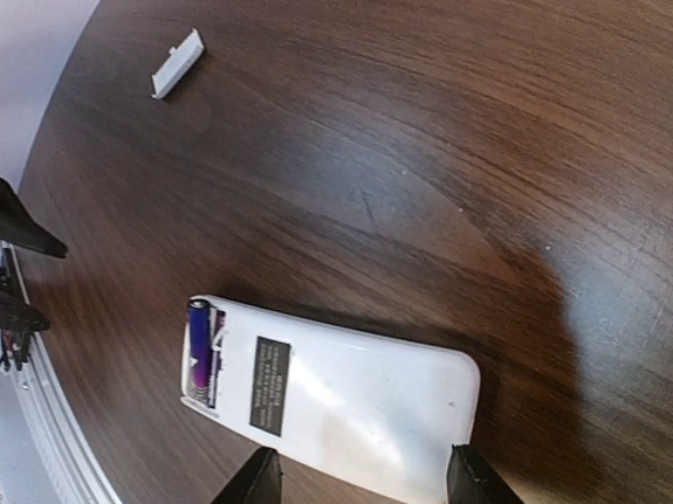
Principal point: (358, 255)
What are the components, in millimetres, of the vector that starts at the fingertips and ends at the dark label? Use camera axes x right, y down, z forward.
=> (-33, -18, 51)
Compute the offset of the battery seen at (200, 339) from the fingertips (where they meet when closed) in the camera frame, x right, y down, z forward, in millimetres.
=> (-70, -18, 68)
